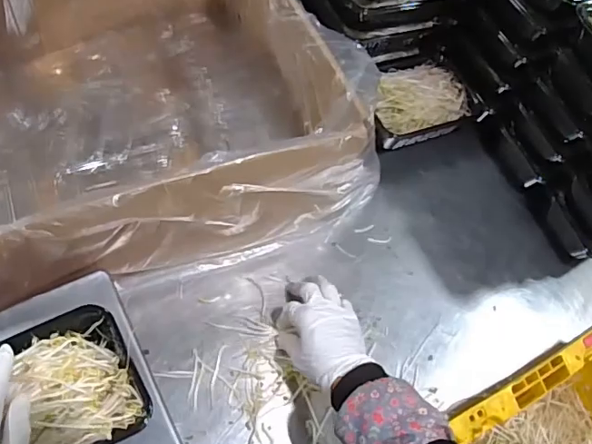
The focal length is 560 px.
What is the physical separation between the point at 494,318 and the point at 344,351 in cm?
27.0

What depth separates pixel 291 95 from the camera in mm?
725

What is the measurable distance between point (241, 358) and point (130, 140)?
30.8cm

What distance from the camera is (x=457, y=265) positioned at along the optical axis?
2.439 ft

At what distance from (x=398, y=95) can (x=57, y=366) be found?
0.572 meters

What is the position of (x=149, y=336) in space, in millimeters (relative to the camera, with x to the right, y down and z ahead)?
(-172, 135, 634)

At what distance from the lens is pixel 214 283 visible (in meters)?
0.676

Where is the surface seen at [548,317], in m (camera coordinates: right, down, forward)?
(0.364, 0.122, 0.732)

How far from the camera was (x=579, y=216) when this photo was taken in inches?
28.80

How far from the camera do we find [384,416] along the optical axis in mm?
457

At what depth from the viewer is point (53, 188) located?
63.2cm

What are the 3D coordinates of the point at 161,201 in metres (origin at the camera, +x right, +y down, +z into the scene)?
(-0.123, -0.020, 0.509)

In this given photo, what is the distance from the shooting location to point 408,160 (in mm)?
799

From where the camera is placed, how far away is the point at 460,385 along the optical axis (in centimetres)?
66.4

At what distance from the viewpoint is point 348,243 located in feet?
2.382
